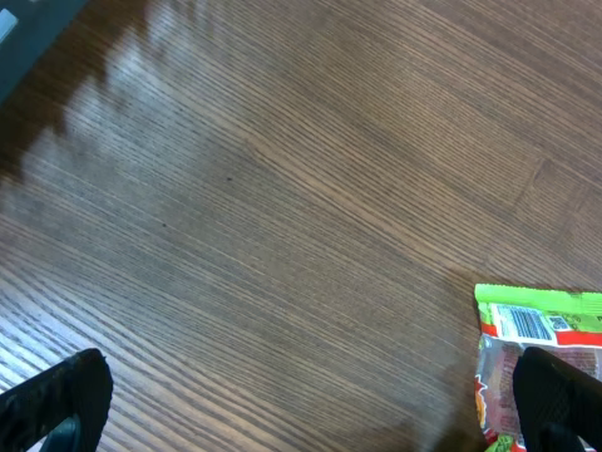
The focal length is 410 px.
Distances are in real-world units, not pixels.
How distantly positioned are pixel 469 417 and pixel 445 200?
13.7 cm

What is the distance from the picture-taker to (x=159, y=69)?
241 mm

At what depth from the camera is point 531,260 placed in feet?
0.834

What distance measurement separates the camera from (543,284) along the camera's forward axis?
25.5 cm

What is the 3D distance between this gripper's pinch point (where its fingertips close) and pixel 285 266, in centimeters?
15.0

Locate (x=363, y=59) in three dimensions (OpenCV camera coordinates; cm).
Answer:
(3.8, -10.2, 24.9)

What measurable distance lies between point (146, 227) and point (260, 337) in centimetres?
9.2

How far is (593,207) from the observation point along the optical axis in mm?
258

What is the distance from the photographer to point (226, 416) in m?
0.240

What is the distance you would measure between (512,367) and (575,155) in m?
0.143

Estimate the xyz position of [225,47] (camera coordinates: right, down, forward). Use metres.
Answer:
(-0.045, -0.106, 0.244)

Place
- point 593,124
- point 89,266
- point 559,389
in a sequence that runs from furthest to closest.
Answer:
point 593,124, point 89,266, point 559,389

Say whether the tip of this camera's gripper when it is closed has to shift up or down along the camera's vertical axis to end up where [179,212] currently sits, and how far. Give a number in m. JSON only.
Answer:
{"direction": "up", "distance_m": 0.042}

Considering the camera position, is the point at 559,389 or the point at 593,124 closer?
the point at 559,389

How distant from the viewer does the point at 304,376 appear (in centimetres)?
24.4

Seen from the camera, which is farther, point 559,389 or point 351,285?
point 351,285

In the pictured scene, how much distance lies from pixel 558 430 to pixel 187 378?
205 mm

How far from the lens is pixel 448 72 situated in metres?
0.252

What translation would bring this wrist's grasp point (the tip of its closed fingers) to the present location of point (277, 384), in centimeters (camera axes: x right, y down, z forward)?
(-1.6, 6.1, 14.8)

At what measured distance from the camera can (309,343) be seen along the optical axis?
0.244 metres

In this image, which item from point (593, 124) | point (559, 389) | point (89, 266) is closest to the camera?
point (559, 389)

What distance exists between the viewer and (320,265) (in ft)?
0.805

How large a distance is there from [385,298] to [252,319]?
3.20 inches

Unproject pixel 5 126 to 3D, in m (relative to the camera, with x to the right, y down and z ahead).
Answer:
(-0.168, -0.057, 0.235)

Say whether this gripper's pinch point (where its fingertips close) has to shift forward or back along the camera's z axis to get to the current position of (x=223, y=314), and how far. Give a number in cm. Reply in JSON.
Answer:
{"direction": "forward", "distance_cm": 14.6}

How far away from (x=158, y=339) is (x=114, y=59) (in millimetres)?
165
